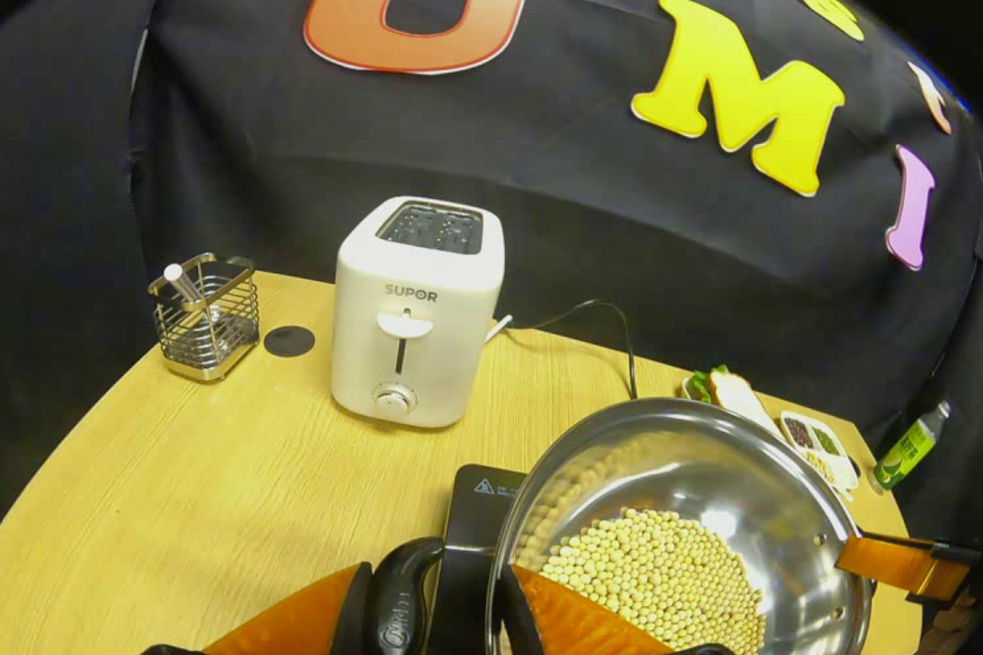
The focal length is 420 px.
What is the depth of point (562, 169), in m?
0.459
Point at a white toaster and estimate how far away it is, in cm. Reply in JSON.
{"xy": [416, 310], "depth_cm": 27.2}
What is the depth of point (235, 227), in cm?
52.7
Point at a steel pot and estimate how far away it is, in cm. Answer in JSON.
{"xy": [744, 489], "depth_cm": 23.2}
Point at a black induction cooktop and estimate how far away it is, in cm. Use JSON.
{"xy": [471, 522], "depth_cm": 23.6}
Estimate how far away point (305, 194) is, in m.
0.493
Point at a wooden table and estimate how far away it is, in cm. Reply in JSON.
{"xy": [175, 528], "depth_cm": 22.5}
